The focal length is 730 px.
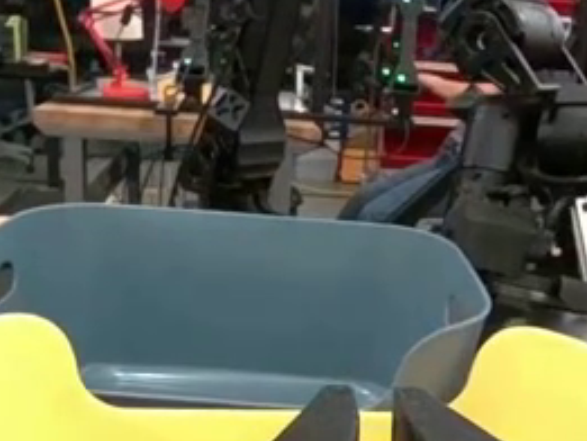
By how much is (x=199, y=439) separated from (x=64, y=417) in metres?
0.062

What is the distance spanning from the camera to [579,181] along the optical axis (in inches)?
19.93

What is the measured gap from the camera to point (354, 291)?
0.570 metres

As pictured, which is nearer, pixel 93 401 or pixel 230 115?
pixel 93 401

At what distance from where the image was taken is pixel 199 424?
1.057 ft

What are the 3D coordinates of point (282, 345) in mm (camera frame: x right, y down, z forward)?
(-9, 103, 590)

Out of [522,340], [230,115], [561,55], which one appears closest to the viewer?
[522,340]

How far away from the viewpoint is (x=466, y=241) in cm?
52.0

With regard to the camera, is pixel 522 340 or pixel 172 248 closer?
pixel 522 340

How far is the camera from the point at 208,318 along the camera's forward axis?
1.945ft

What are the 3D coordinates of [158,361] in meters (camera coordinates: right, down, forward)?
(-0.113, 0.119, 0.605)

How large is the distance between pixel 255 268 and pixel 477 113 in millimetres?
205

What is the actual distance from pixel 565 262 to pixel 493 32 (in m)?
0.499

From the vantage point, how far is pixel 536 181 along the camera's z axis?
51.8cm

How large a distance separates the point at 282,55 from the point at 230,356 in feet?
0.950

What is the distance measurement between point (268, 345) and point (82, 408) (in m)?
0.277

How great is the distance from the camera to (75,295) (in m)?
0.593

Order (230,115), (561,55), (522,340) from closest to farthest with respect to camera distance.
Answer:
(522,340), (561,55), (230,115)

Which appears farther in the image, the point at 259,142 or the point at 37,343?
the point at 259,142

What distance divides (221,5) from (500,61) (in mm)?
313

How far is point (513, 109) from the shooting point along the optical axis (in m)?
0.521

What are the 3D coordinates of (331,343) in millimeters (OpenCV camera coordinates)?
(31, 100, 582)

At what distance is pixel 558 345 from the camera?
0.314 meters
